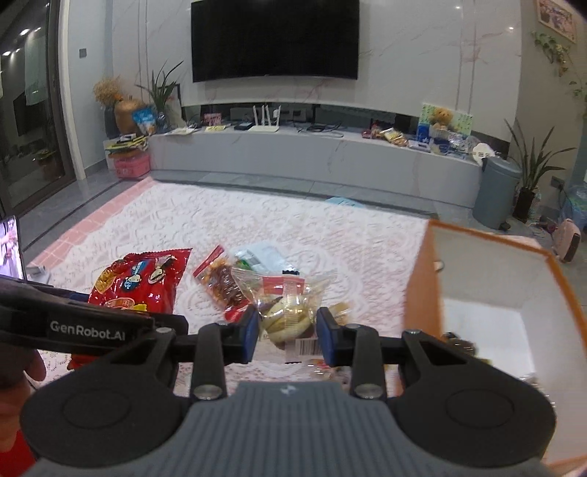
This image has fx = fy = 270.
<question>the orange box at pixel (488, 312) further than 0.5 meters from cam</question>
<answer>no</answer>
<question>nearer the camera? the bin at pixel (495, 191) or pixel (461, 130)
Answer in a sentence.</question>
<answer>For the bin at pixel (495, 191) versus pixel (461, 130), closer to the camera is the bin at pixel (495, 191).</answer>
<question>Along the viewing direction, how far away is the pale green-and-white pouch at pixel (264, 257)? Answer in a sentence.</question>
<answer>The pale green-and-white pouch at pixel (264, 257) appears at a camera distance of 0.42 meters.</answer>
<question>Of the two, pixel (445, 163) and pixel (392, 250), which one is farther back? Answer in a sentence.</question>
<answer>For pixel (445, 163) versus pixel (392, 250), the deeper object is pixel (445, 163).</answer>
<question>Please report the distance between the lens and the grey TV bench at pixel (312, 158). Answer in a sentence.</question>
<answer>The grey TV bench at pixel (312, 158) lies at roughly 1.64 meters from the camera.</answer>
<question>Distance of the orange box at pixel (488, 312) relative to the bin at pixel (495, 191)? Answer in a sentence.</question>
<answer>The bin at pixel (495, 191) and the orange box at pixel (488, 312) sit about 1.30 meters from each other.</answer>
